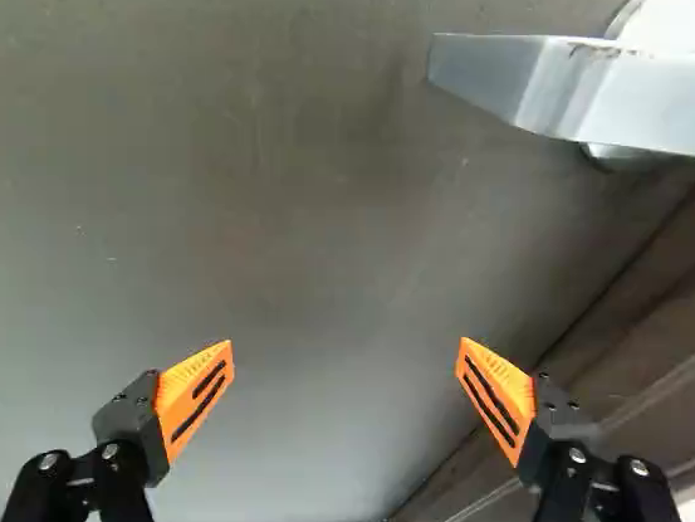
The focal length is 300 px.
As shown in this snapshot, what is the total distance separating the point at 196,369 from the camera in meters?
0.143

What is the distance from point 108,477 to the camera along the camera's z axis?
0.089 m

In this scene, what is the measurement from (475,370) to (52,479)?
0.180 m

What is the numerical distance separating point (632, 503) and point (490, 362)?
0.069 m

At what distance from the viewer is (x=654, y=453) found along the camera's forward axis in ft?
0.593

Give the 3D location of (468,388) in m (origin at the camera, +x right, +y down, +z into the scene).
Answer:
(0.069, 0.073, 0.170)

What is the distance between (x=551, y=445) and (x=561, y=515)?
1.07 inches

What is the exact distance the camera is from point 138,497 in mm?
85

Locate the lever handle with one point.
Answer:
(629, 91)

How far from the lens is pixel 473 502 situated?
380mm

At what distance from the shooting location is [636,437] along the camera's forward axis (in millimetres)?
192

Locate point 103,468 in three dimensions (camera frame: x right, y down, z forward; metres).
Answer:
(-0.081, 0.069, 0.092)

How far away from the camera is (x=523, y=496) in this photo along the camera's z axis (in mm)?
291

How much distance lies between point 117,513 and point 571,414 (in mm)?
157

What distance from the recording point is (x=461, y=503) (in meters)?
0.409
